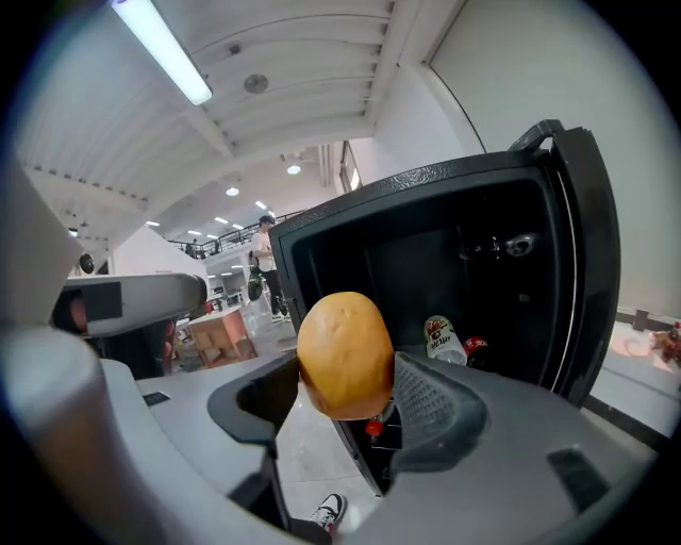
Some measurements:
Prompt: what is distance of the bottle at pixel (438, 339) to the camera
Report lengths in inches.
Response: Approximately 12.3in.

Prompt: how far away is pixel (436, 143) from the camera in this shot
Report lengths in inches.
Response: Approximately 41.1in.

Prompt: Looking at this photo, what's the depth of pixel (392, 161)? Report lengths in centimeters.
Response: Approximately 187.5cm.

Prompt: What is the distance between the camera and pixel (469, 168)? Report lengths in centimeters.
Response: Approximately 12.4cm.

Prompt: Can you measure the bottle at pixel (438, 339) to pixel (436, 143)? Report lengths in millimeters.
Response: Approximately 1583mm.

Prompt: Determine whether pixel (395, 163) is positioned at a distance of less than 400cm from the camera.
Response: Yes.

